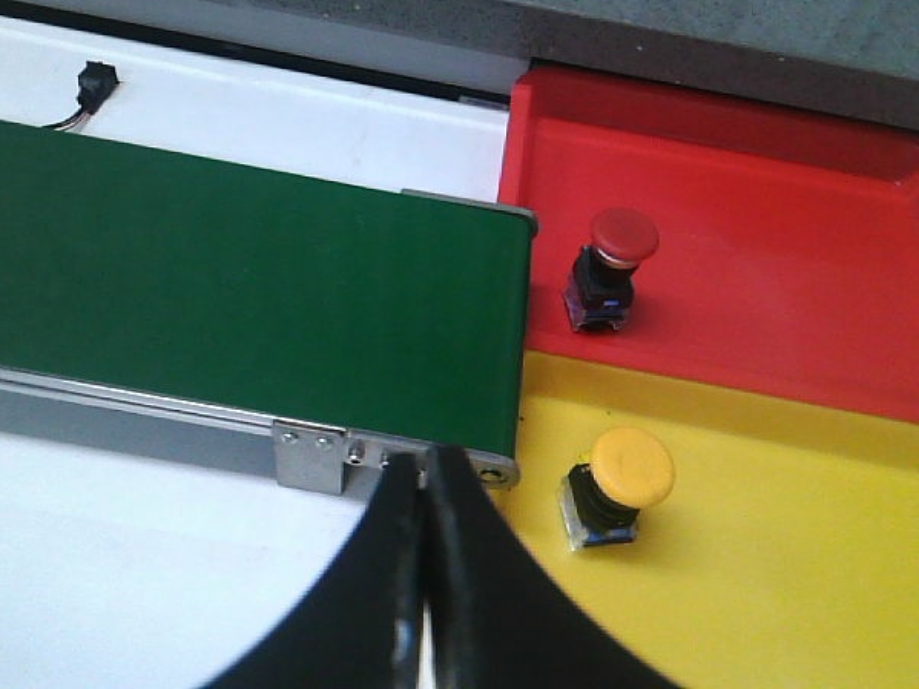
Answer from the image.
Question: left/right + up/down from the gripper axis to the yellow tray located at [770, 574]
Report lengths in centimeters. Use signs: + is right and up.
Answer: (17.2, -19.4)

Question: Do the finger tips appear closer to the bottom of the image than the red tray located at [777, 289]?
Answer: yes

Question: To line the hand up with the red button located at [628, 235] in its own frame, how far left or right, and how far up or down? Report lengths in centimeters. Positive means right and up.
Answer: (10.6, -3.9)

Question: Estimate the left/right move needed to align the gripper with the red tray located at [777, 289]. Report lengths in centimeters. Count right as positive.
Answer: 22.7

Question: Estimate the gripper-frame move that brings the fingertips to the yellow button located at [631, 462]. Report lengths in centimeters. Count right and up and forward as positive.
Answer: (8.8, -11.3, 19.2)

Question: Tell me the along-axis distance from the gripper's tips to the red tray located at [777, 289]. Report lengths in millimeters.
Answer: 375

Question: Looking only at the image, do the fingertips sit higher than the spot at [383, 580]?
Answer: yes

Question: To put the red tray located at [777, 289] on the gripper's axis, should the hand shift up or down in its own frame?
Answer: down

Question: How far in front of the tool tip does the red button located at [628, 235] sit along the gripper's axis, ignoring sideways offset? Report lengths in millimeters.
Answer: 299

